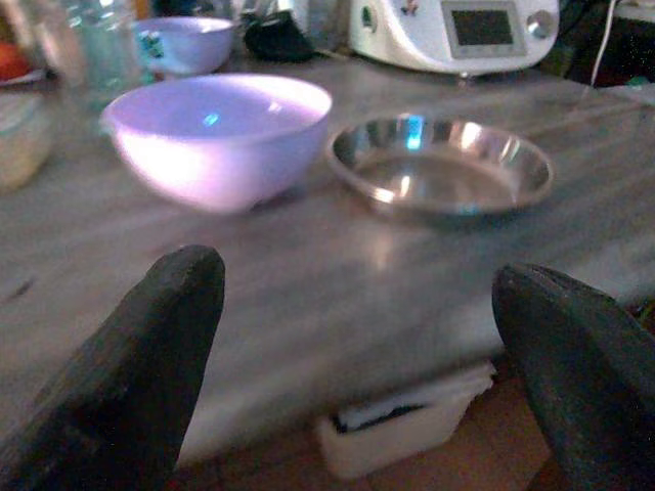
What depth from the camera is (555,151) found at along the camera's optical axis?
38.6cm

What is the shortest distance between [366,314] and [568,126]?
14.64 inches

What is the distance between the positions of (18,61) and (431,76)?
540 mm

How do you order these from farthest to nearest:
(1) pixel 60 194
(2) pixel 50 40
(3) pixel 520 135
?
1. (3) pixel 520 135
2. (2) pixel 50 40
3. (1) pixel 60 194

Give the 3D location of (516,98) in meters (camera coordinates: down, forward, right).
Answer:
(-0.185, 0.522, 0.236)

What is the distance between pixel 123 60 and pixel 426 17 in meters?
0.382

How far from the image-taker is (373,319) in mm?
210

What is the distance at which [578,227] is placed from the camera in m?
0.283

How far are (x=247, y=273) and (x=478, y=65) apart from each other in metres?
0.488

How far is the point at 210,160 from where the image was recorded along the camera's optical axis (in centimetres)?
22.1

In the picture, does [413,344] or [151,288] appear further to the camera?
[413,344]

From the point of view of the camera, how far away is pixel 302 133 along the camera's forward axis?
24.1 cm

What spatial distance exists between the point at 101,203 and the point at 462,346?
0.254m

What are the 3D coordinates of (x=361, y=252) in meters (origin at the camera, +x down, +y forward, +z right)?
(0.004, 0.254, 0.020)

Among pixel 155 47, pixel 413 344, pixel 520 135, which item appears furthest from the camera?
pixel 155 47

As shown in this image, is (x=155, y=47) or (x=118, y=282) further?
(x=155, y=47)

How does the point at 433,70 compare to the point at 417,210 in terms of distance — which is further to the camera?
the point at 433,70

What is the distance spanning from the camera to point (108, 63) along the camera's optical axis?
14.49 inches

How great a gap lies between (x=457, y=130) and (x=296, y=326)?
227 mm

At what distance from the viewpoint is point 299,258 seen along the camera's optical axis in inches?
9.74

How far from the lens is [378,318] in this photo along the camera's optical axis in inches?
8.31

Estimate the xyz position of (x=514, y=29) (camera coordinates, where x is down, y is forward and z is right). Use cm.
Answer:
(-30.4, 58.0, 26.0)

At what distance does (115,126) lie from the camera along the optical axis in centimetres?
23.6
